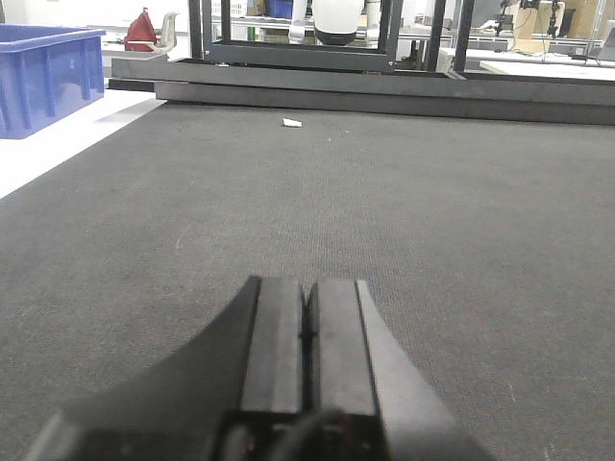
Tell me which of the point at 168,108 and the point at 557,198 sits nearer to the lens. point at 557,198
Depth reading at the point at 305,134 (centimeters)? 81.5
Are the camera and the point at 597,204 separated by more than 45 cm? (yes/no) Yes.
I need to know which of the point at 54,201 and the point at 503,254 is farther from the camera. point at 54,201
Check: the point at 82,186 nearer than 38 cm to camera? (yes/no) No.
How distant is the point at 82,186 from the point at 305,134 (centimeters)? 38.2
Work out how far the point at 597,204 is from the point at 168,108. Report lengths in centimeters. 75.4
